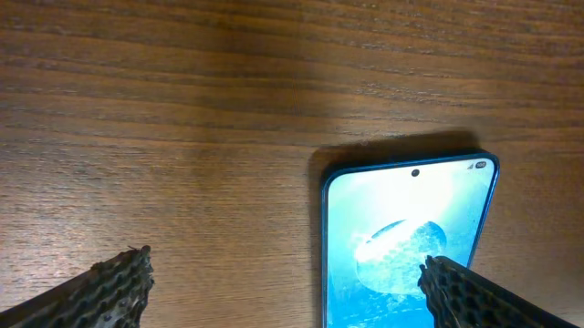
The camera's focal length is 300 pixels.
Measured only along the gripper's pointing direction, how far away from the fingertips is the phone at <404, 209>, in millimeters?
roughly 33mm

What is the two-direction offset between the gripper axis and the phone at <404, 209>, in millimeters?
48mm to the right and 0mm up

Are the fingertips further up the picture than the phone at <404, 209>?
no

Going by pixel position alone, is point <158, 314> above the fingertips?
no

